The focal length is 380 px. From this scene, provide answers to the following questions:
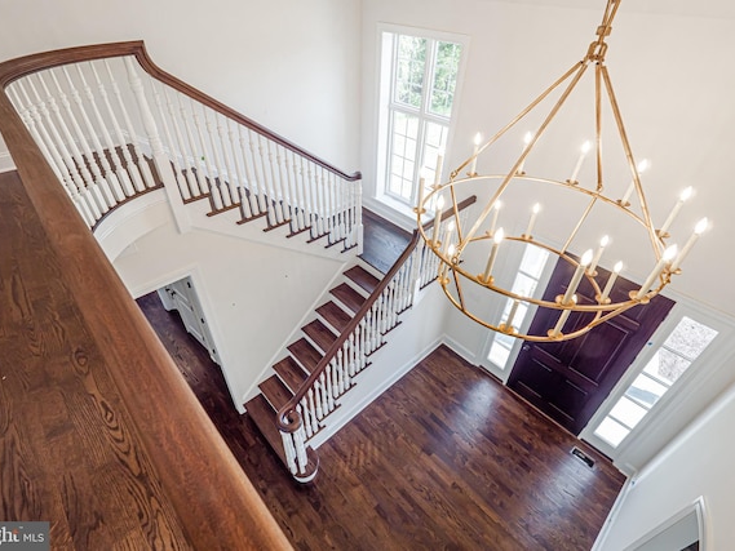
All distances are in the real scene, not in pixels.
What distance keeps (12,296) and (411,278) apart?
9.17 ft

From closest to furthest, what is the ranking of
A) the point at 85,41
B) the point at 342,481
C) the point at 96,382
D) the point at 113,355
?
the point at 113,355
the point at 96,382
the point at 85,41
the point at 342,481

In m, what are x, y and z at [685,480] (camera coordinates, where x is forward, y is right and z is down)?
(2.31, 1.99, 1.28)

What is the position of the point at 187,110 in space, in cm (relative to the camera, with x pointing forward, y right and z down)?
(349, -165, -152)

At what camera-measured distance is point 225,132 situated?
3.66m

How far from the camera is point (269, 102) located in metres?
3.91

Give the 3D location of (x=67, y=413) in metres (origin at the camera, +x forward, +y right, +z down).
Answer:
(1.05, -0.82, 0.38)

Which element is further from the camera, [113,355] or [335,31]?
[335,31]

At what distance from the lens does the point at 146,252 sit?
293 centimetres

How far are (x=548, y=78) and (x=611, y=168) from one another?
0.85 metres

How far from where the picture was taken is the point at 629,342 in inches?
127

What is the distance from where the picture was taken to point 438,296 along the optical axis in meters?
4.28

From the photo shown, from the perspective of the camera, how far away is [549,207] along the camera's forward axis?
128 inches

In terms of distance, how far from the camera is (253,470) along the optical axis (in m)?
3.70

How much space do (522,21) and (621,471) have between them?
420cm

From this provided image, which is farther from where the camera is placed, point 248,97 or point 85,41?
point 248,97

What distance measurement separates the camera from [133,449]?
3.15ft

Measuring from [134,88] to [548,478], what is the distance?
4.64m

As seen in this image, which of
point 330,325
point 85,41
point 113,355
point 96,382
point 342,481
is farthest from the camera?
point 330,325

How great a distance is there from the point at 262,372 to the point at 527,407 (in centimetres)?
303

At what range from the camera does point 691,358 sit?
2889 millimetres

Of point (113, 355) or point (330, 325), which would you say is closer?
point (113, 355)

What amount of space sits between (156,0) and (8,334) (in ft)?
9.46
